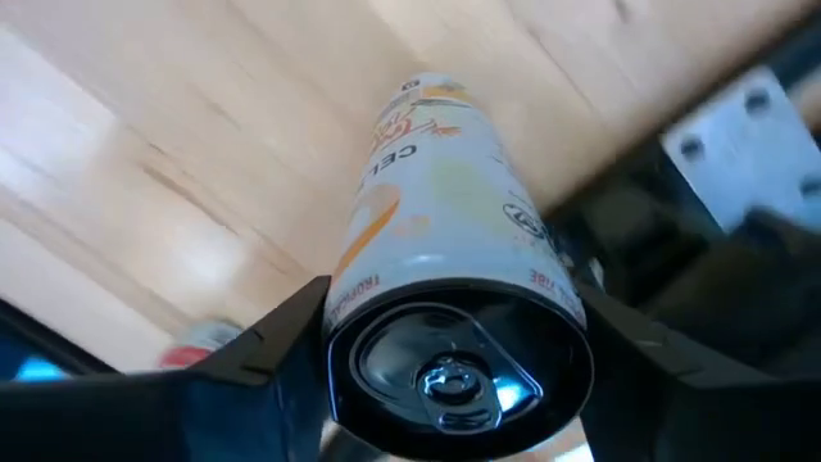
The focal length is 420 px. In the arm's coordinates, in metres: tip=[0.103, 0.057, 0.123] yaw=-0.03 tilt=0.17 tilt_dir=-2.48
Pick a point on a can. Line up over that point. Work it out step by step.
Can: at (459, 359)
Going straight down, the gripper lands at: (449, 303)
Offset right in the image ≈ 0.004 m
Offset up in the image ≈ 0.008 m, ignoring height (the point only appears below the landing spot because of the viewpoint)
Image right, in the arm's axes = (cos(yaw), sin(yaw)) = (cos(-0.03), sin(-0.03)) = (1.000, -0.030)
Image up, in the arm's axes = (-sin(yaw), cos(yaw)) = (0.030, 1.000)
Move = offset right × image right + offset up × image up = 0.004 × (1.000, -0.030) + 0.008 × (0.030, 1.000) = (0.004, 0.008) m
Target = tip + move = (0.103, 0.057) + (0.004, 0.008) = (0.107, 0.065) m
Length of the move = √(0.004² + 0.008²) = 0.009 m
Lined up before the move (within 0.02 m)? 0.009 < 0.02, so yes
